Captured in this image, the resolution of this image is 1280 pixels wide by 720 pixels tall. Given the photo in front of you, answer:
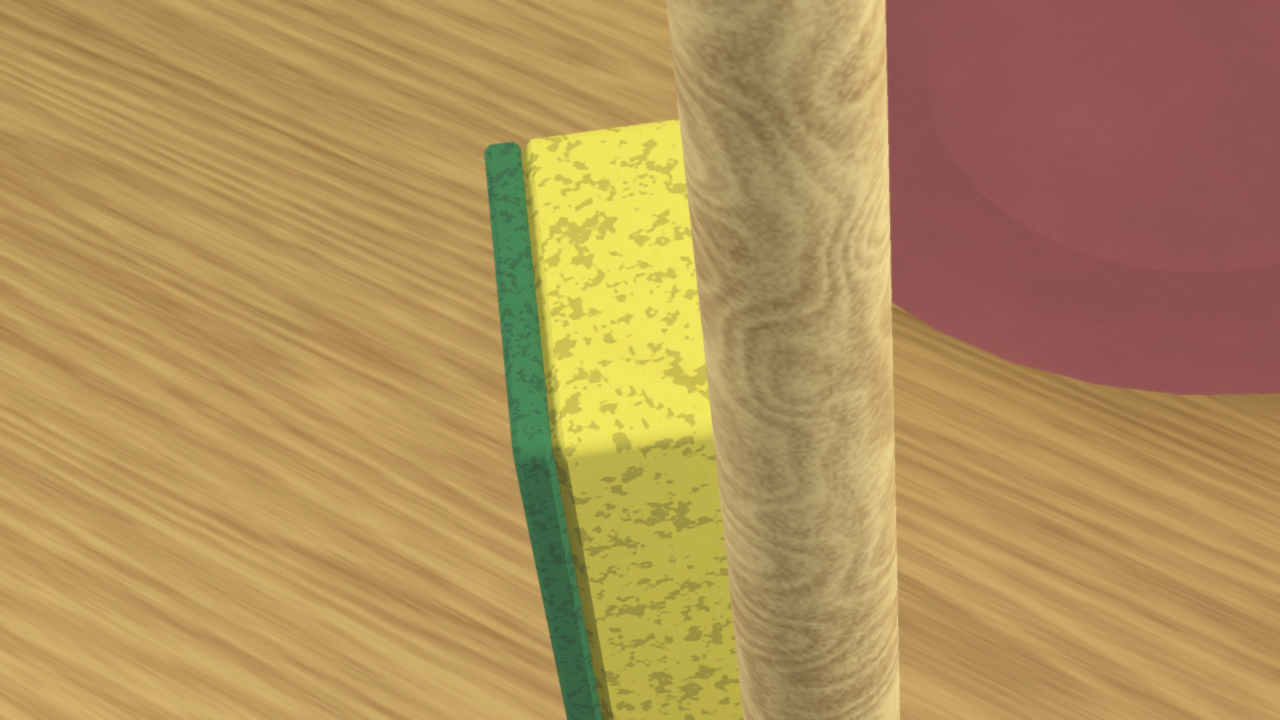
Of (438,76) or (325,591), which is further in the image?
(438,76)

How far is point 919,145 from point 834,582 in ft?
1.583

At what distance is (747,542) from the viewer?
28.6 cm

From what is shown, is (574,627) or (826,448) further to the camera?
(574,627)

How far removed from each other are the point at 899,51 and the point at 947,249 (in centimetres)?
7.9

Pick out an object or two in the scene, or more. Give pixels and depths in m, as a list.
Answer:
- sponge (614, 421): 0.417 m

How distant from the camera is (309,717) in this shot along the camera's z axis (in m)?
0.671

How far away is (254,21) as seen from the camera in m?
0.821

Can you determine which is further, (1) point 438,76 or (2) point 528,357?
(1) point 438,76

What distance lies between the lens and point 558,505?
427mm

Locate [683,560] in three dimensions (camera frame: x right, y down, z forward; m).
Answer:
(0.007, 0.032, 0.441)

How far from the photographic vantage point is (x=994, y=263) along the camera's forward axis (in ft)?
2.384

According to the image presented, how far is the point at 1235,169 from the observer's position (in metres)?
0.748

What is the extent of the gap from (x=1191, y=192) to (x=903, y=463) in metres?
0.117

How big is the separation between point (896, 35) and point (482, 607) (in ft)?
0.705

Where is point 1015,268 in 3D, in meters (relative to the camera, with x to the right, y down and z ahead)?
(0.099, -0.024, 0.726)

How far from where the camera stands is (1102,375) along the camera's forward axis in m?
0.689

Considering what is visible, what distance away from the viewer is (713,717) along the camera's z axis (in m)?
0.479
